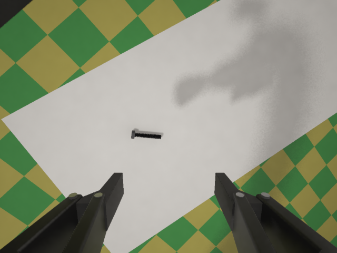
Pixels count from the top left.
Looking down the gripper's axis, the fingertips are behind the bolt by 15.7 cm.
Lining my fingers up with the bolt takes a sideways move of 4.0 cm to the left.
